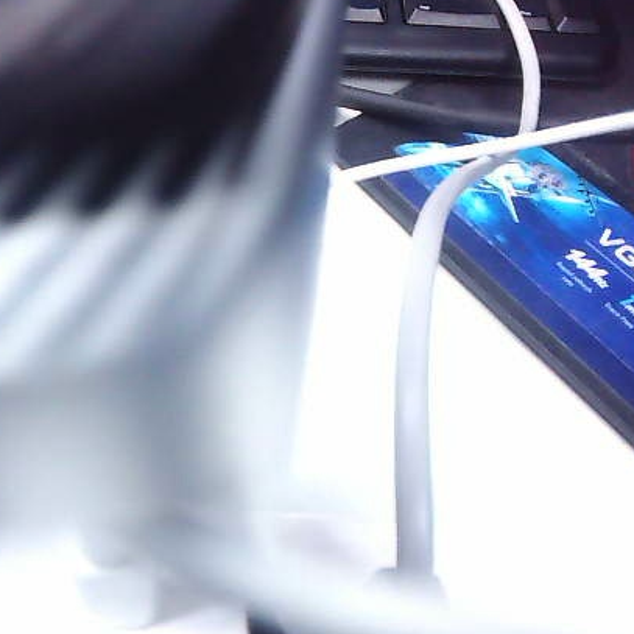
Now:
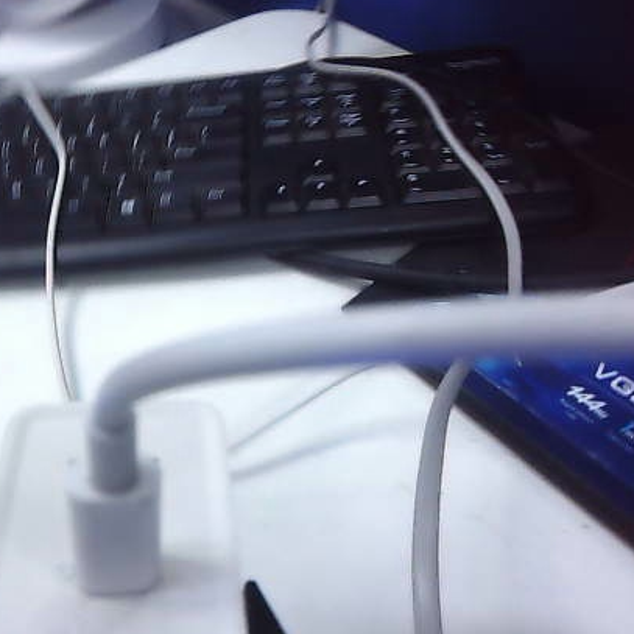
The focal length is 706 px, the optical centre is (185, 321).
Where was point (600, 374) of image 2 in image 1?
[605, 241]
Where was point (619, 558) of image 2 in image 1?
[599, 442]
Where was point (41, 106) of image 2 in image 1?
out of view
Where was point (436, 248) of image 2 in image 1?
[437, 85]
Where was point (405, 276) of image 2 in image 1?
[399, 107]
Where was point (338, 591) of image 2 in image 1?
[278, 448]
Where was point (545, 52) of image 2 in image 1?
out of view
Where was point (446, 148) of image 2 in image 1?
out of view
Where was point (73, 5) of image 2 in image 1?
out of view
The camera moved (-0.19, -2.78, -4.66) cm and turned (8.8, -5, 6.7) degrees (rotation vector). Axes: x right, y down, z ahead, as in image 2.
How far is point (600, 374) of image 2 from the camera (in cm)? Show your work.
Same point in image 1: (605, 241)
Lens distortion: small
Corrected for the turn = (605, 241) rotated by (-8.8, 5, -6.7) degrees = (681, 294)
Parallax in x = 681 - 600 = 81 px
Pixels from centre = 681 - 185 = 496 px
Depth = (focal length * move right - pixels from centre * move ahead) / parallax = (706 * (-0.19) - 496 * (-4.66)) / 81 = (-134.14 - (-2311.36)) / 81 = 2177.22 / 81 = 26.9 cm
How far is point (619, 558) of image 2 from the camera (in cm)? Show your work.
Same point in image 1: (599, 442)
Lens distortion: small
Corrected for the turn = (599, 442) rotated by (-8.8, 5, -6.7) degrees = (723, 510)
Parallax in x = 723 - 619 = 104 px
Pixels from centre = 723 - 185 = 538 px
Depth = (focal length * move right - pixels from centre * move ahead) / parallax = (706 * (-0.19) - 538 * (-4.66)) / 104 = (-134.14 - (-2507.08)) / 104 = 2372.94 / 104 = 22.8 cm
